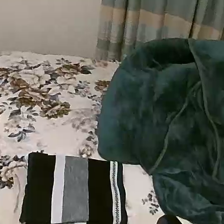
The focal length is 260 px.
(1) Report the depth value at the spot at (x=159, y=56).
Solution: ~42.0 inches
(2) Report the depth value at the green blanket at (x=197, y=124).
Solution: ~36.5 inches
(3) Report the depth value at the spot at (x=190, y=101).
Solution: ~38.0 inches
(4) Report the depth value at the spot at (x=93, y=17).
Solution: ~59.9 inches
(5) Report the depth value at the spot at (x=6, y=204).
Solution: ~26.2 inches
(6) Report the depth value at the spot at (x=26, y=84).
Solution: ~46.7 inches
